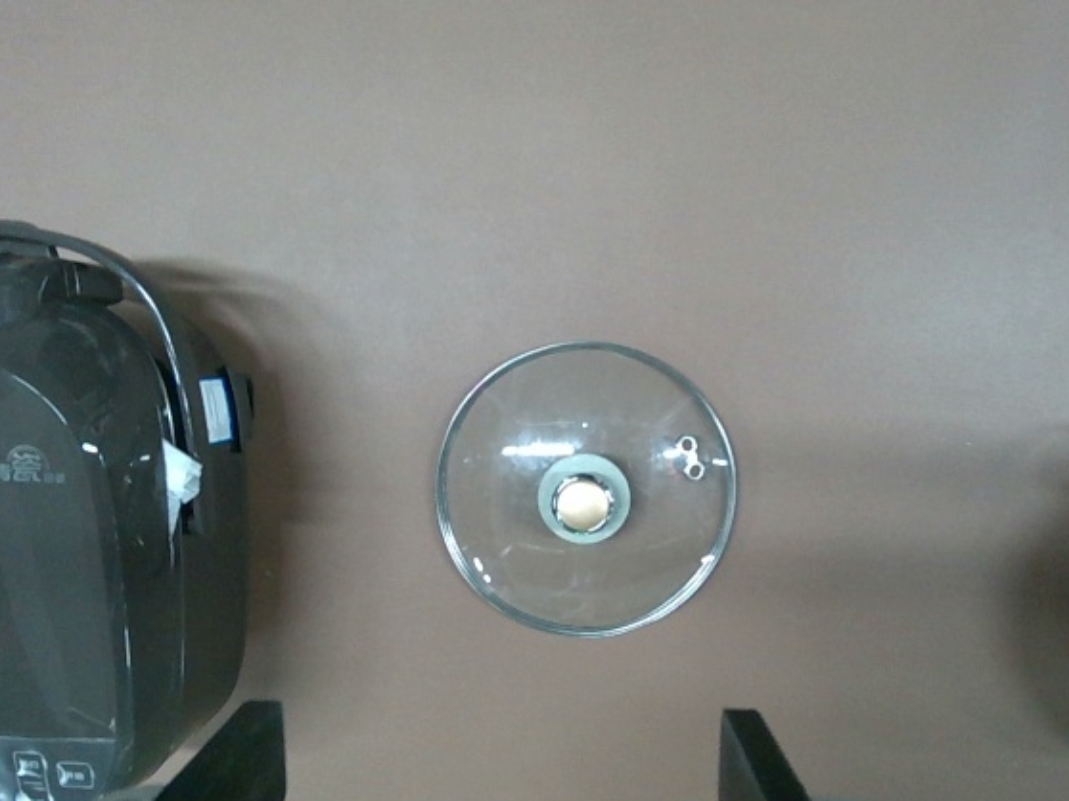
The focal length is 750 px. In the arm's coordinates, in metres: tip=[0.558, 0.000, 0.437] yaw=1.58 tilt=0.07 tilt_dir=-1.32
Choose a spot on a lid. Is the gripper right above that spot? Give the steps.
Lid: at (589, 468)
Where the gripper would land: (572, 497)
Offset right in the picture ≈ 0.012 m
Offset up in the picture ≈ 0.020 m
Picture right, in the arm's axes = (cos(yaw), sin(yaw)) = (cos(1.58), sin(1.58)) = (-0.009, 1.000)
Picture up, in the arm's axes = (-sin(yaw), cos(yaw)) = (-1.000, -0.009)
Move = offset right × picture right + offset up × picture up = 0.012 × (-0.009, 1.000) + 0.020 × (-1.000, -0.009) = (-0.020, 0.012) m
Target = tip + move = (0.558, 0.000) + (-0.020, 0.012) = (0.538, 0.012) m
Length of the move = √((-0.020)² + 0.012²) = 0.023 m
Lined up (within 0.02 m)? 0.023 ≥ 0.02, so no
